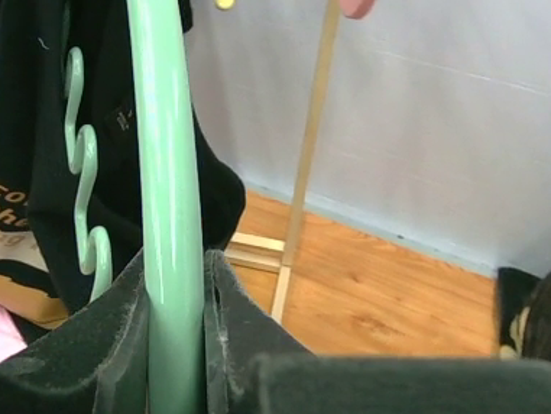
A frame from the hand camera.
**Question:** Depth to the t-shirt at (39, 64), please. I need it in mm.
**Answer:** The depth is 218 millimeters.

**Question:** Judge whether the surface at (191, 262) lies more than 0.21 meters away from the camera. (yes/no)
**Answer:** No

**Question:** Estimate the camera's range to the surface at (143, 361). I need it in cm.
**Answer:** It's 9.7 centimeters away.

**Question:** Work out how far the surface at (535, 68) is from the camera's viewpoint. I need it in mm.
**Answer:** Its depth is about 624 millimeters.

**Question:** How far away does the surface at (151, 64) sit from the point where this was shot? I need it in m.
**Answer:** The surface at (151, 64) sits about 0.117 meters away.

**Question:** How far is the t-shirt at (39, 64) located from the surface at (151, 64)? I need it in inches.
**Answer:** Somewhere around 5.0 inches.

